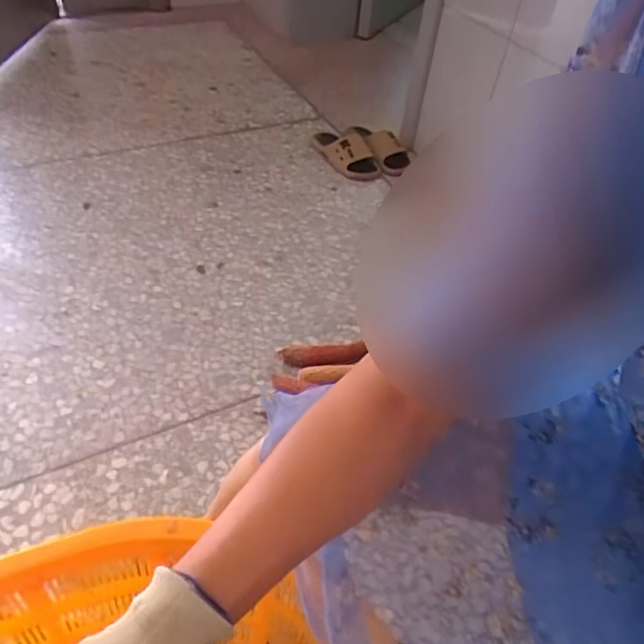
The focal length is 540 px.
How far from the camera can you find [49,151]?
1.597m

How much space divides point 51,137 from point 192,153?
456 mm

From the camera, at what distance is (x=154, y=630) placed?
0.266 meters

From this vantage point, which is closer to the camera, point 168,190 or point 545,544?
point 545,544

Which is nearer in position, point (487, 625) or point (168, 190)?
point (487, 625)

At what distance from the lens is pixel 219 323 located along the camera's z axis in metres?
1.125

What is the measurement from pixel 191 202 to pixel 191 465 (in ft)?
2.604

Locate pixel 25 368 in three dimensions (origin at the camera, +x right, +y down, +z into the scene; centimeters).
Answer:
(-55.5, 8.7, 101.1)

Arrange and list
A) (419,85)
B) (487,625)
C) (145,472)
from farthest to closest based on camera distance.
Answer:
(419,85) → (145,472) → (487,625)

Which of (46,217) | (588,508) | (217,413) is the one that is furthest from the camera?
(46,217)

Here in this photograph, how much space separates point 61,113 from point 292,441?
185.5 cm

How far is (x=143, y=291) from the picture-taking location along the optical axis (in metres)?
1.171

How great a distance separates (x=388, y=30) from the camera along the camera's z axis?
2.495 m

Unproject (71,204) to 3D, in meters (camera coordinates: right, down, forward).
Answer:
(-0.638, -0.299, 1.374)

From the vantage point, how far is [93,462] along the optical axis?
2.874 ft

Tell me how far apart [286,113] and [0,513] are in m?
1.505

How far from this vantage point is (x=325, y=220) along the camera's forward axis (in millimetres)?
1396

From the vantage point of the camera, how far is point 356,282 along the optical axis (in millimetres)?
1247

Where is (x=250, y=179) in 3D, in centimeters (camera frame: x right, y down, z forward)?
(-20.3, -40.4, 153.3)

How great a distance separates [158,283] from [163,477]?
48.2 centimetres

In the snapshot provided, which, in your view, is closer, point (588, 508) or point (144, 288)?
point (588, 508)

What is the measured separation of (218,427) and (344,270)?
0.496 m

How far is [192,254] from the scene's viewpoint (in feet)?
4.184
